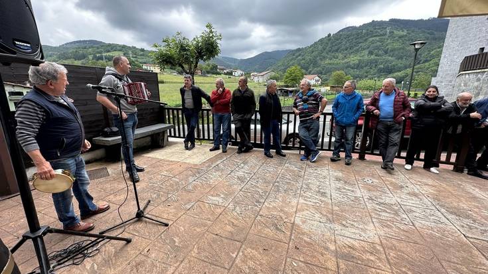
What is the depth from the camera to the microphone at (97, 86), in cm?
171.1
